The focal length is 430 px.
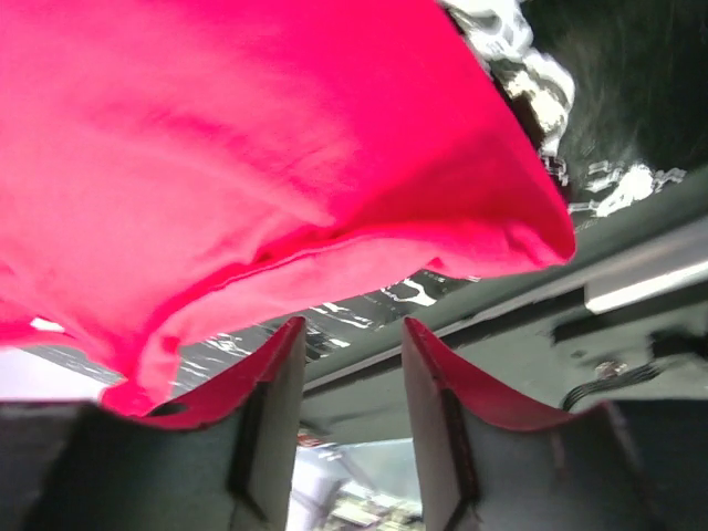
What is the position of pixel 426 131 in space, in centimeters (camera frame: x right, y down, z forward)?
(2.4, -4.9, 15.3)

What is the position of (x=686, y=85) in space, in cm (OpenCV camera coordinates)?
(9.1, -5.1, 11.9)

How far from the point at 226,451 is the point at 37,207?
0.994ft

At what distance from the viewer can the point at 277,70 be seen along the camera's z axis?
150 mm

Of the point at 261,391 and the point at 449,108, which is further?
the point at 449,108

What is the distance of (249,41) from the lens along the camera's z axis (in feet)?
0.471

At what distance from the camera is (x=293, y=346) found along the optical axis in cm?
12.1

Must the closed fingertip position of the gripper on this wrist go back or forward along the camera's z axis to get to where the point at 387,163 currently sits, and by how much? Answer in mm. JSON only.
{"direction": "forward", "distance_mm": 20}

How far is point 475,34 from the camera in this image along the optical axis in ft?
0.405

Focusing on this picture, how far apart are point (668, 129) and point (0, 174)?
0.338 meters

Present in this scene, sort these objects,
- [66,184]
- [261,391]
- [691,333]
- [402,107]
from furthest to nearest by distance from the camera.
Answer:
[66,184]
[691,333]
[402,107]
[261,391]

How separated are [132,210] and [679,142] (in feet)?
0.868

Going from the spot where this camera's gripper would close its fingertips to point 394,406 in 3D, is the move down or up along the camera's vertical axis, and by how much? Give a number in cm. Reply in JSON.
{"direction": "down", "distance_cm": 11.1}

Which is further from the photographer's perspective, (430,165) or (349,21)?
(430,165)

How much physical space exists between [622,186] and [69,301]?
450 millimetres

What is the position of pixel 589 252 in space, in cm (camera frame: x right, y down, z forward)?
(10.4, -0.8, 19.3)

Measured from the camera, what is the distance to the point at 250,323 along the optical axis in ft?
1.102

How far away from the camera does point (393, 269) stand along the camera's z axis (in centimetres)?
20.7

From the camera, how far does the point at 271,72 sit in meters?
0.151

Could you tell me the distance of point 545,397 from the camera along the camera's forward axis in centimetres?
30.5

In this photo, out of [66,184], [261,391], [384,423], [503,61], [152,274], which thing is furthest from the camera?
[384,423]

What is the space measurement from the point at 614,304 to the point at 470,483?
0.566 feet

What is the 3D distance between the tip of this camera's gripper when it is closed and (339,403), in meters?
0.330

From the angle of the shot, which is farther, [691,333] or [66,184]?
[66,184]

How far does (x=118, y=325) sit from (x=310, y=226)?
0.311 metres

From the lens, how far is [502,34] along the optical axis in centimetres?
12.1

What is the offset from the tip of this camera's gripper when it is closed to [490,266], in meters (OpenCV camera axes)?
(0.056, -0.021, 0.028)
